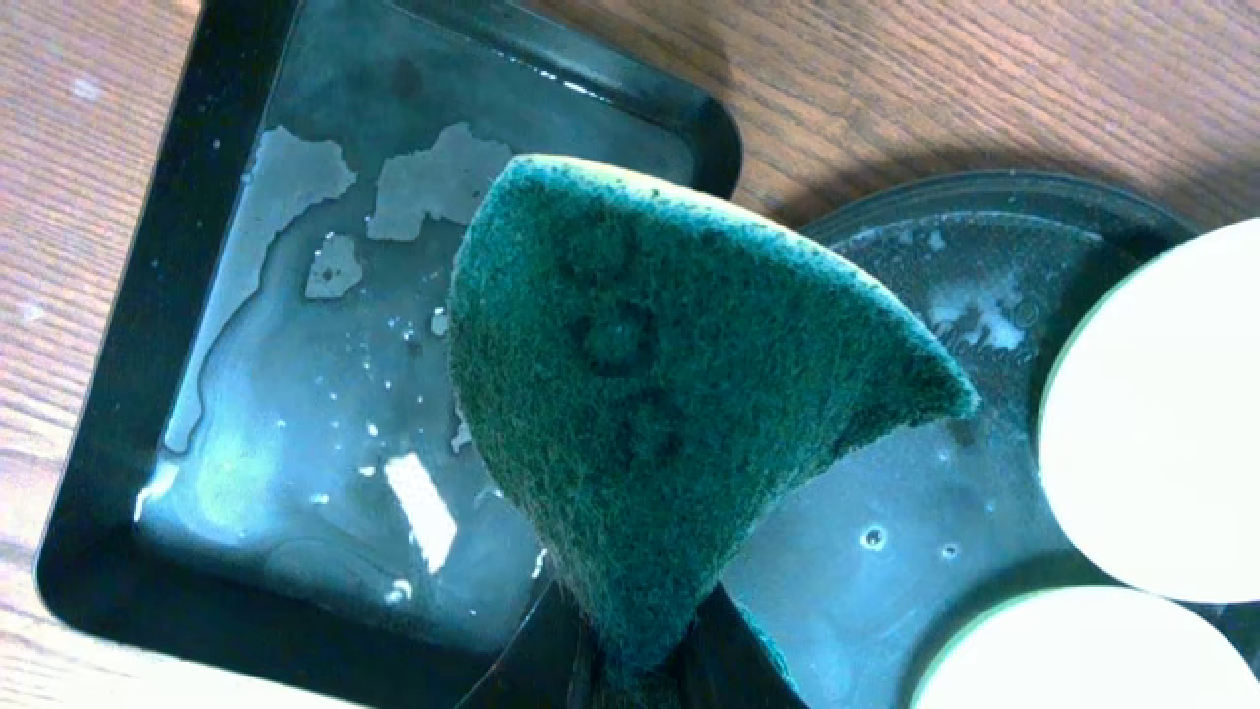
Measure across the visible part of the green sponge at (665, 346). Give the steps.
Actual span ≈ 4.6 cm
Edge pixels: (498, 484), (800, 237)
Span in the image = √((800 − 498)² + (484 − 237)²) = 390 px
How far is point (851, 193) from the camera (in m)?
0.286
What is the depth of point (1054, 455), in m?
0.304
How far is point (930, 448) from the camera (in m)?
0.306
